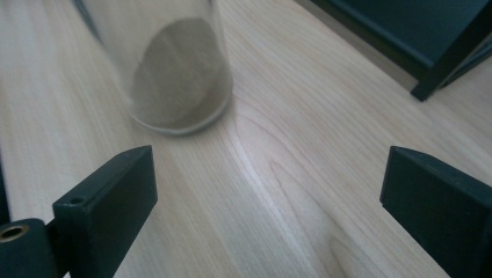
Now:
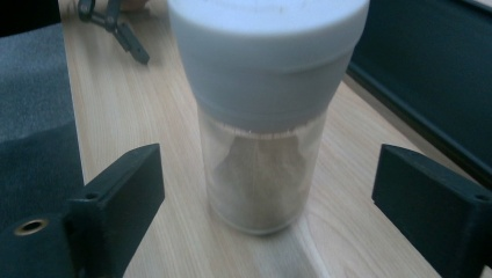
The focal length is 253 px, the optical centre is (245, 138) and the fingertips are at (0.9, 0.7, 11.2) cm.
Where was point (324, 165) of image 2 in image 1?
[255, 70]
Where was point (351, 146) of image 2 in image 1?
[286, 52]
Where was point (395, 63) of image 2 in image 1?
out of view
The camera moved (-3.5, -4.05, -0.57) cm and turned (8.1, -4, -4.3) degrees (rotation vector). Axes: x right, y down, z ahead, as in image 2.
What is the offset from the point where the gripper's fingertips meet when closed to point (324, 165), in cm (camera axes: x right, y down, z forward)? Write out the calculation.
In image 1: (255, 70)
Lens distortion: small
With the camera's turn undone = (255, 70) rotated by (-8.1, 4, 4.3) degrees = (276, 108)
Disparity in y = 108 - 165 = -57 px
Pixels from centre = 108 - 138 = -30 px
Depth = (focal length × move down - pixels from centre × move ahead) / disparity = (253 × (-4.05) - (-30) × (-0.57)) / (-57) = (-1024.65 - 17.1) / (-57) = -1041.75 / (-57) = 18.3 cm
Right of the camera = (x - centre x) × depth / focal length = (324 - 245) × 18.3 / 253 = 5.7 cm
Down from the camera = (y - centre y) × depth / focal length = (165 - 138) × 18.3 / 253 = 2.0 cm
From the fingertips = (right, down, depth) - fingertips = (5.7, 2.0, 18.3) - (0.9, 0.7, 11.2) = (4.8, 1.3, 7.1) cm
Would the fingertips close on that exact spot? no
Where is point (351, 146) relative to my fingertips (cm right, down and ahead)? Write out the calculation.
In image 1: (286, 52)
Lens distortion: small
With the camera's turn undone = (286, 52) rotated by (-8.1, 4, 4.3) degrees = (307, 93)
Disparity in y = 93 - 146 = -53 px
Pixels from centre = 93 - 138 = -45 px
Depth = (focal length × move down - pixels from centre × move ahead) / disparity = (253 × (-4.05) - (-45) × (-0.57)) / (-53) = (-1024.65 - 25.65) / (-53) = -1050.3 / (-53) = 19.8 cm
Right of the camera = (x - centre x) × depth / focal length = (351 - 245) × 19.8 / 253 = 8.3 cm
Down from the camera = (y - centre y) × depth / focal length = (146 - 138) × 19.8 / 253 = 0.6 cm
From the fingertips = (right, down, depth) - fingertips = (8.3, 0.6, 19.8) - (0.9, 0.7, 11.2) = (7.4, -0.1, 8.6) cm
Would the fingertips close on that exact spot? no
